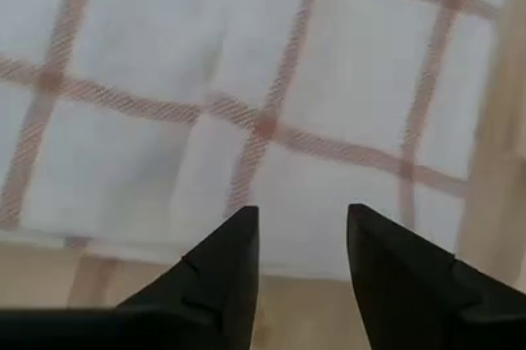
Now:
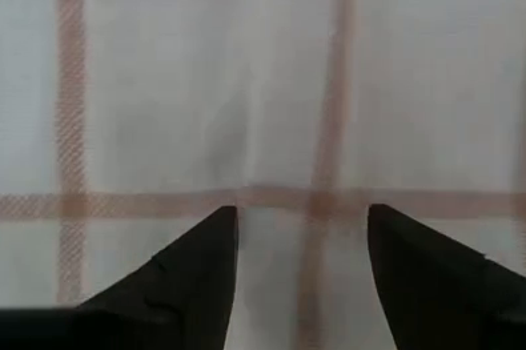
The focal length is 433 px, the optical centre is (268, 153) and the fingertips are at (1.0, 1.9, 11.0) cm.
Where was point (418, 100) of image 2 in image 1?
[345, 76]
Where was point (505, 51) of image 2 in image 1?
[407, 57]
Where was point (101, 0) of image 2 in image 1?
out of view
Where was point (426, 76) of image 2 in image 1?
[353, 60]
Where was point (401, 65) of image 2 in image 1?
[339, 47]
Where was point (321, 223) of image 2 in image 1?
[262, 142]
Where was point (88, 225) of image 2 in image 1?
[59, 101]
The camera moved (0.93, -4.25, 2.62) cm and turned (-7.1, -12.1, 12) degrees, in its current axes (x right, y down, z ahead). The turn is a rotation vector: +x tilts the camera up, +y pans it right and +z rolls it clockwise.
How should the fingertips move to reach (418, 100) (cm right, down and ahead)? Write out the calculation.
Same point in image 1: (345, 76)
Lens distortion: small
Without the rotation = (345, 76) rotated by (7.1, 12.1, -12) degrees = (422, -13)
Shift in y = -13 - 100 = -113 px
Pixels from centre = -13 - 153 = -166 px
Depth = (focal length * move down - pixels from centre * move ahead) / shift = (433 * (-4.25) - (-166) * 2.62) / (-113) = (-1840.25 - (-434.92)) / (-113) = -1405.33 / (-113) = 12.4 cm
Right of the camera = (x - centre x) * depth / focal length = (418 - 268) * 12.4 / 433 = 4.3 cm
Down from the camera = (y - centre y) * depth / focal length = (100 - 153) * 12.4 / 433 = -1.5 cm
From the fingertips = (right, down, depth) - fingertips = (4.3, -1.5, 12.4) - (1.0, 1.9, 11.0) = (3.3, -3.4, 1.4) cm
Between the fingers? no
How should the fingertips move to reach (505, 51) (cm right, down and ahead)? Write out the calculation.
Same point in image 1: (407, 57)
Lens distortion: small
Without the rotation = (407, 57) rotated by (7.1, 12.1, -12) degrees = (492, -55)
Shift in y = -55 - 51 = -106 px
Pixels from centre = -55 - 153 = -208 px
Depth = (focal length * move down - pixels from centre * move ahead) / shift = (433 * (-4.25) - (-208) * 2.62) / (-106) = (-1840.25 - (-544.96)) / (-106) = -1295.29 / (-106) = 12.2 cm
Right of the camera = (x - centre x) * depth / focal length = (505 - 268) * 12.2 / 433 = 6.7 cm
Down from the camera = (y - centre y) * depth / focal length = (51 - 153) * 12.2 / 433 = -2.9 cm
From the fingertips = (right, down, depth) - fingertips = (6.7, -2.9, 12.2) - (1.0, 1.9, 11.0) = (5.7, -4.8, 1.2) cm
Between the fingers? no
